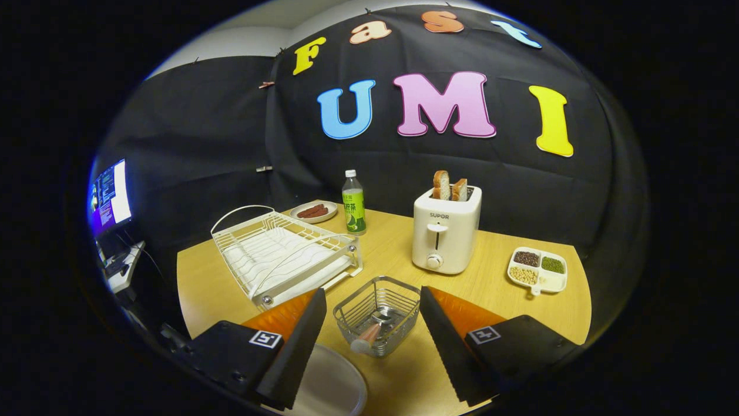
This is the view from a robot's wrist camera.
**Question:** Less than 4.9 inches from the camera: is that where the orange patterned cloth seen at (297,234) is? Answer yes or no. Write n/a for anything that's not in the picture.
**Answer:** n/a

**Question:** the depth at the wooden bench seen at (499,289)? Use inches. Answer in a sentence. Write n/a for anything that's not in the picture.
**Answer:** From where the picture was taken, the wooden bench seen at (499,289) is about 10.8 inches away.

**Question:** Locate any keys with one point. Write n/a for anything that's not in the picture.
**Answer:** n/a

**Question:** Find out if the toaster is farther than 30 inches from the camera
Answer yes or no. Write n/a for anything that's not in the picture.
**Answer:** no

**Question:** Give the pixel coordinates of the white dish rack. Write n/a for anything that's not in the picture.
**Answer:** (283,254)

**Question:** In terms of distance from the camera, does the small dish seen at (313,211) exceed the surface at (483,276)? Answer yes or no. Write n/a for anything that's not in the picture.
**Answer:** yes

